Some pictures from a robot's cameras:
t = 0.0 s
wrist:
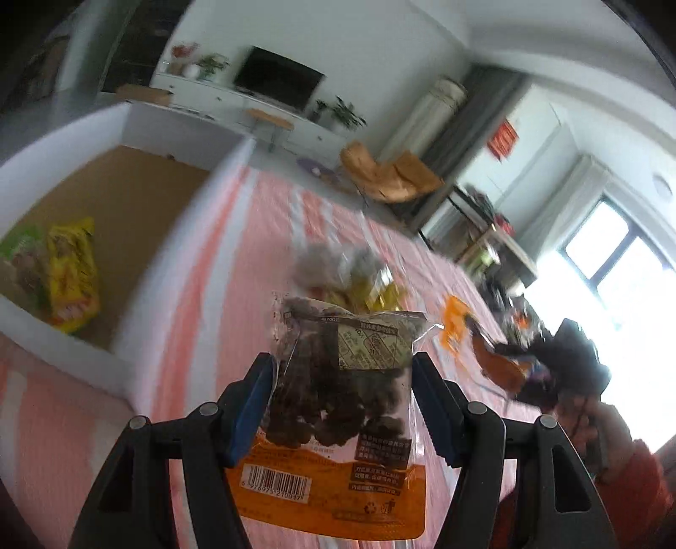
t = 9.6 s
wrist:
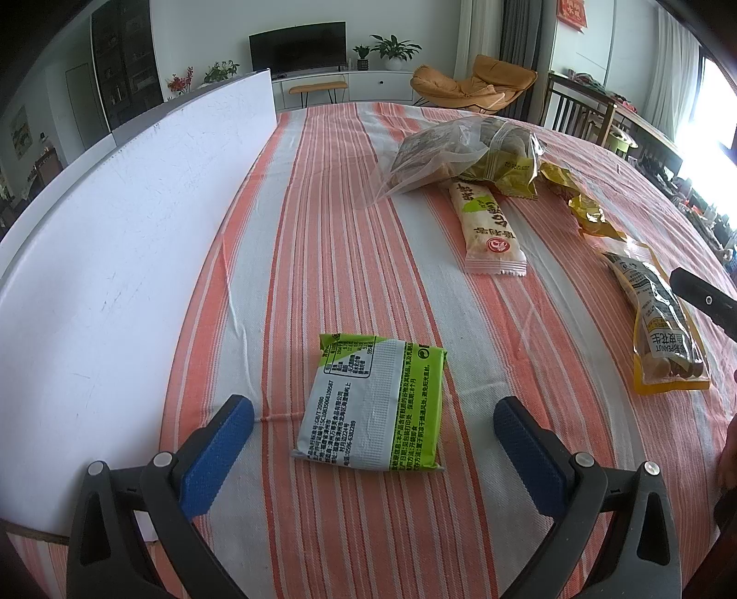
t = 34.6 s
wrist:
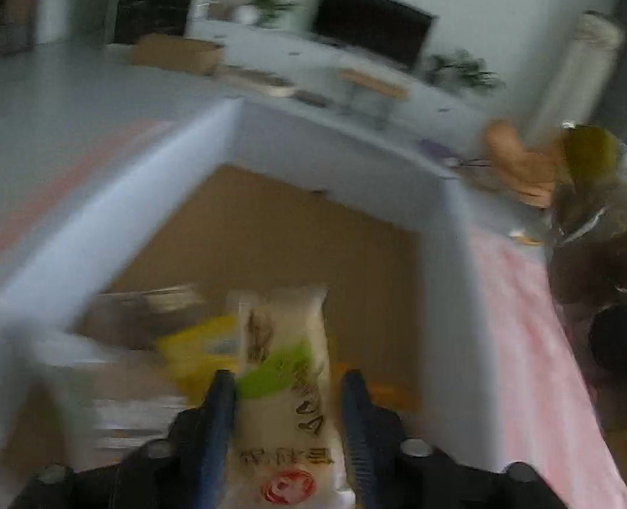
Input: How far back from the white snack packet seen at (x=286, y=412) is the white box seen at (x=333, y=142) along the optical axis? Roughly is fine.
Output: 1 ft
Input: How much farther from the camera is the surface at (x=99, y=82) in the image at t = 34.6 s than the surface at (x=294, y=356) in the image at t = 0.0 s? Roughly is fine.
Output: 6 ft
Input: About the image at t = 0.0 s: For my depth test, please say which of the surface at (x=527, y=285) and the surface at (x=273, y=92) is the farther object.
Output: the surface at (x=527, y=285)
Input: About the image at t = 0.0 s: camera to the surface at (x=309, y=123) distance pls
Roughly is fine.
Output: 7 ft
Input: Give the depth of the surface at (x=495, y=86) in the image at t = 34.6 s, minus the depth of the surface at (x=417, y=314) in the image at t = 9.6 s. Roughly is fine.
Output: 7 ft
